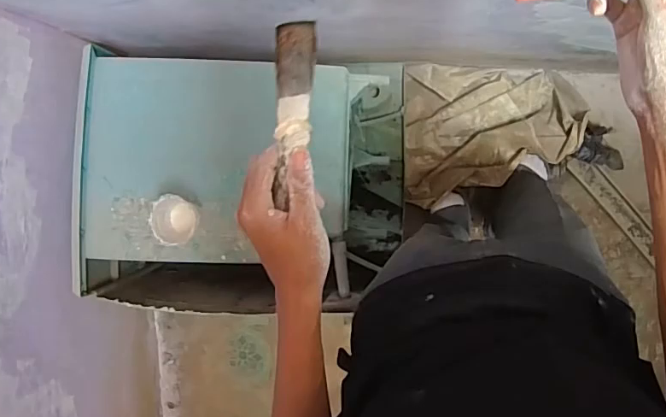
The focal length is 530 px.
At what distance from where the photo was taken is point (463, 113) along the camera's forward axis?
1.423 m

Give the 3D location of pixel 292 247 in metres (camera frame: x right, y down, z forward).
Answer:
(-0.033, 0.032, 0.428)

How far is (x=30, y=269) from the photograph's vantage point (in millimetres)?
1041

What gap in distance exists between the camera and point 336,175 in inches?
40.51

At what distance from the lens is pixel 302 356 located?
17.79 inches

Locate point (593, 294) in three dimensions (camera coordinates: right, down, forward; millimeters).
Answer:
(263, 93, 484)

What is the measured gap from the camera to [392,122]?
1450 mm

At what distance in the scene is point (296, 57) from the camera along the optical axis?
0.392 metres

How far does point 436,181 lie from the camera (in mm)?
1419

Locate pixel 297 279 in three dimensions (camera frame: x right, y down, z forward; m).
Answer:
(-0.029, 0.060, 0.438)

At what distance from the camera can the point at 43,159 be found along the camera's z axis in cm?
108.0

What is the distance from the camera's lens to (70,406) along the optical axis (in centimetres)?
115.8
